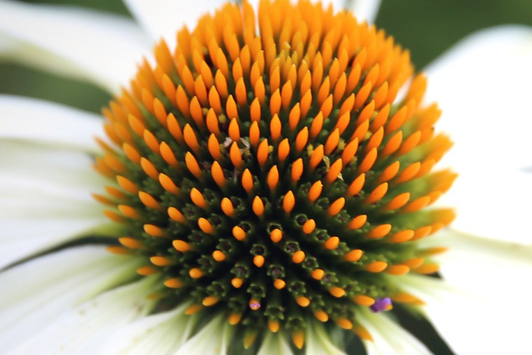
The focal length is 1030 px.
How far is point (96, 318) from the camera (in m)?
0.086
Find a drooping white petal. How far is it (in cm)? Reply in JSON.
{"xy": [15, 24], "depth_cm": 10.4}
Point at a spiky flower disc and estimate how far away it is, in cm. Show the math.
Pixel: (276, 167)
Opposite edges: (105, 154), (451, 180)
Size in the image = √((451 - 105)² + (180 - 154)²) = 347 px
Physical size ≈ 3.0 cm
Distance from the camera = focal length × physical size / size in the image = 1030 × 3.0 / 347 = 8.9 cm
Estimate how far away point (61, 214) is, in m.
0.094
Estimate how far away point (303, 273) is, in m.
0.086
